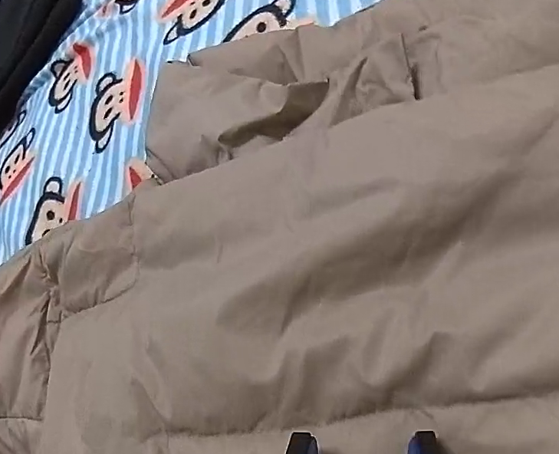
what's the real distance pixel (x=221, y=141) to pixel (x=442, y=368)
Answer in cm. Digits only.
15.1
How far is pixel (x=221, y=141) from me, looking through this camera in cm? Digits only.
22.6
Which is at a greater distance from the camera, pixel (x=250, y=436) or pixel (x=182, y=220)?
pixel (x=182, y=220)
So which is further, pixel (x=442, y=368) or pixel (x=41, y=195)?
pixel (x=41, y=195)
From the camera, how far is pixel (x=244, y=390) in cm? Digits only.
14.4
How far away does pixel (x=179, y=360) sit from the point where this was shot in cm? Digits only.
15.9
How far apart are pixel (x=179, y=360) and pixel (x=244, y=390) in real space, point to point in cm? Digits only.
2.9
